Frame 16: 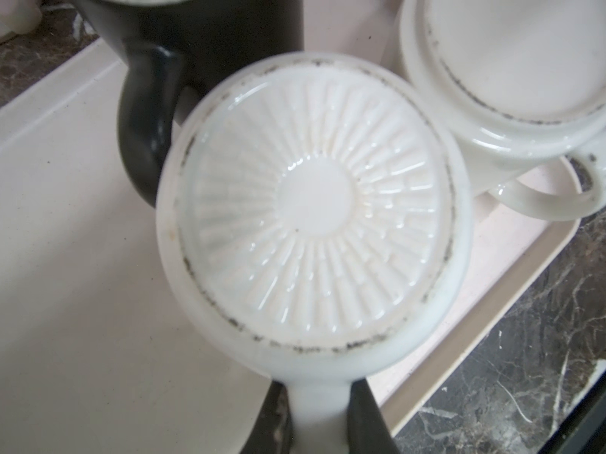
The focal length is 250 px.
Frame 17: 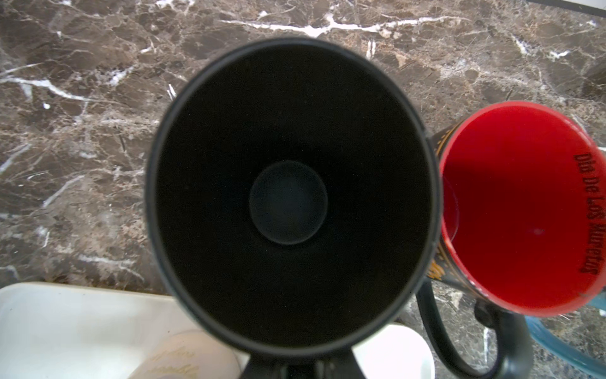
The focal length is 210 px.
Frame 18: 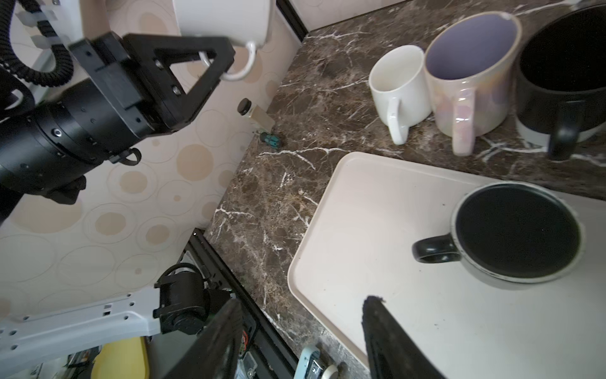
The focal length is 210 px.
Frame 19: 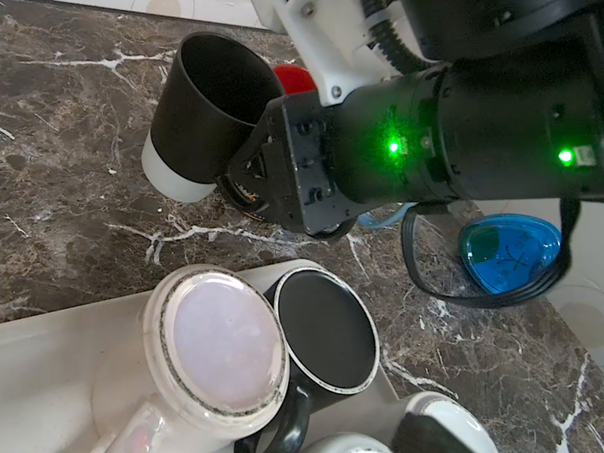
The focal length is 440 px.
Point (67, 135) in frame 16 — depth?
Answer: 16.7 cm
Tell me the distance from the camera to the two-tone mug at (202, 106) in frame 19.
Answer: 28.0 cm
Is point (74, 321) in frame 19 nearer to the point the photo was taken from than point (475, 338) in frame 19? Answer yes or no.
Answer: yes
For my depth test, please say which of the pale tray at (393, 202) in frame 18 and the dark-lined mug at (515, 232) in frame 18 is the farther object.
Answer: the pale tray
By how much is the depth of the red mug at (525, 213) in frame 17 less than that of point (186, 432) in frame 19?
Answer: 5.4 cm
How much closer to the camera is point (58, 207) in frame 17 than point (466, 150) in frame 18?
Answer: 5.7 cm
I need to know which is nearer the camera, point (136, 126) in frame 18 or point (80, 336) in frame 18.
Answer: point (136, 126) in frame 18
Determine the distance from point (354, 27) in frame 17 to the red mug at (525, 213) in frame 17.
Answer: 23.1 cm
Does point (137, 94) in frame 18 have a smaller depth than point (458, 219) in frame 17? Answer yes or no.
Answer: yes
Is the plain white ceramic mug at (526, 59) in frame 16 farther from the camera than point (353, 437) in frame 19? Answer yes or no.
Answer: no
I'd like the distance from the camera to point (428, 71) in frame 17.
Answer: 24.1 cm
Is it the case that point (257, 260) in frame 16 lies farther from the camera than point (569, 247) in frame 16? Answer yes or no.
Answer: no
